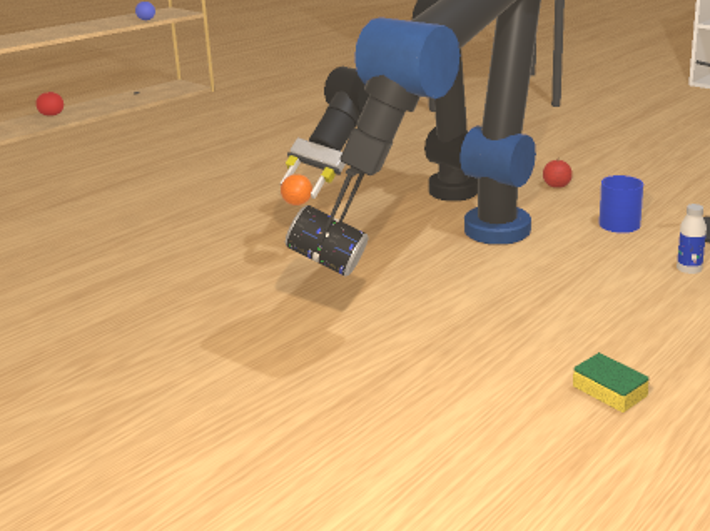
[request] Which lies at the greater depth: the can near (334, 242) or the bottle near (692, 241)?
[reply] The bottle
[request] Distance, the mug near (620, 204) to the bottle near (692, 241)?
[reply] 0.7 ft
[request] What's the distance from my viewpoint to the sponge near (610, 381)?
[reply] 4.2 ft
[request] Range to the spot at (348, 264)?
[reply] 4.5 ft
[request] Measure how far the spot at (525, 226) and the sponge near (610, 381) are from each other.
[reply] 1.9 ft
